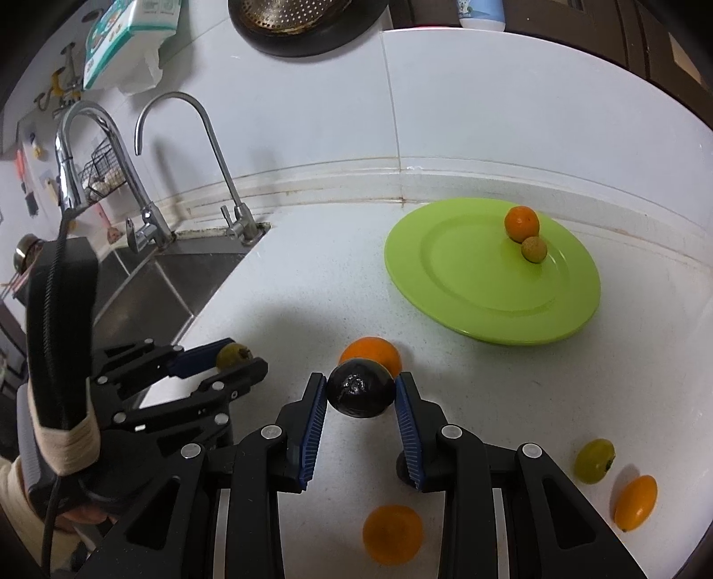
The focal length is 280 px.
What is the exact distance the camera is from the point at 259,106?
0.308 metres

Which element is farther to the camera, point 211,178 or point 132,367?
point 211,178

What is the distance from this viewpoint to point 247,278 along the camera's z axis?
11.63 inches

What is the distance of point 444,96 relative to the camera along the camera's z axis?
0.246m

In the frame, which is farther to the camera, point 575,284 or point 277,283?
point 277,283

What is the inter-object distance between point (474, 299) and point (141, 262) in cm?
63.2

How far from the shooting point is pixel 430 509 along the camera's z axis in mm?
119

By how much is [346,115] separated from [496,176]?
21.2 cm

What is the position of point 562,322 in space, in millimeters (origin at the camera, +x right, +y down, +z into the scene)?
(154, 12, 167)

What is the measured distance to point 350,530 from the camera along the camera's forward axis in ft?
0.385

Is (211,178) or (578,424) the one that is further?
(211,178)

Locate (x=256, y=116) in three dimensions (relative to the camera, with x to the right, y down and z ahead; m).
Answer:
(-0.158, -0.289, 0.322)

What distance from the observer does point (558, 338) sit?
158mm

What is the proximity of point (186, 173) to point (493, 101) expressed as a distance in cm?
55.4

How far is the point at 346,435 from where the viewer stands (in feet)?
0.527

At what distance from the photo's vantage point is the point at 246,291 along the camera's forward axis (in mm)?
279

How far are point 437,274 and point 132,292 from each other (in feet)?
1.887

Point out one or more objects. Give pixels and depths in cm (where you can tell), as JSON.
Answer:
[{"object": "brownish round fruit", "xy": [534, 250], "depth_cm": 22.2}, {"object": "oblong orange fruit", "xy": [635, 501]}, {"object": "green plate", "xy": [450, 312], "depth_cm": 19.6}, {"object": "small orange", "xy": [522, 223], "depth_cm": 23.4}, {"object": "glossy dark fruit", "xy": [361, 392], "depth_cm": 10.4}]
